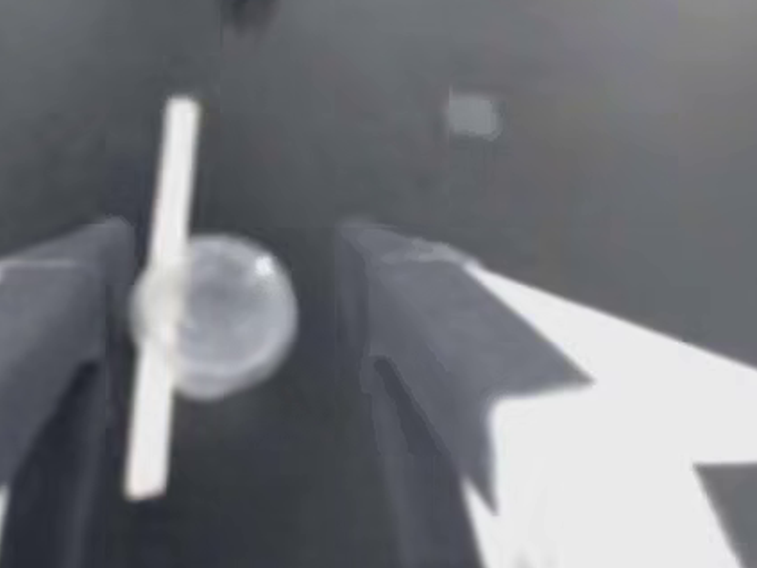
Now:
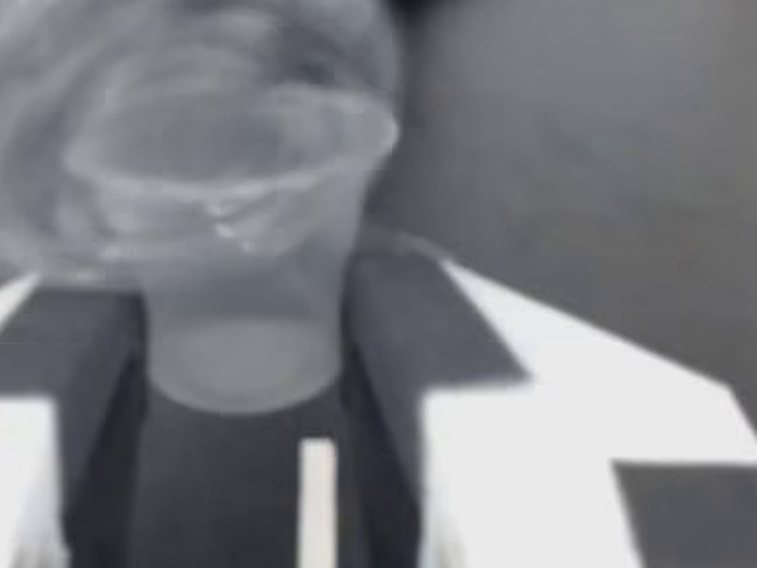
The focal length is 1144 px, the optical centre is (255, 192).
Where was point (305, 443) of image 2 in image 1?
[170, 99]
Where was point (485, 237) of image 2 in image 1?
out of view
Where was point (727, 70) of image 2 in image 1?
out of view
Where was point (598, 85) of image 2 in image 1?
out of view
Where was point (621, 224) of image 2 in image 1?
out of view
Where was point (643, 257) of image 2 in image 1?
out of view
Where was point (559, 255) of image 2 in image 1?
out of view
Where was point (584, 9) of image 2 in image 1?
out of view
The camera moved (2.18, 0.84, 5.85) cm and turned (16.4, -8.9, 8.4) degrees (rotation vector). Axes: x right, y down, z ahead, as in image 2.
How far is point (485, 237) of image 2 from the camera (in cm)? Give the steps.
Match in image 1: out of view, so can't triangulate
Estimated depth ≈ 38.9 cm
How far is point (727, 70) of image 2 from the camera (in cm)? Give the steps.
Match in image 1: out of view, so can't triangulate
Estimated depth ≈ 45.3 cm
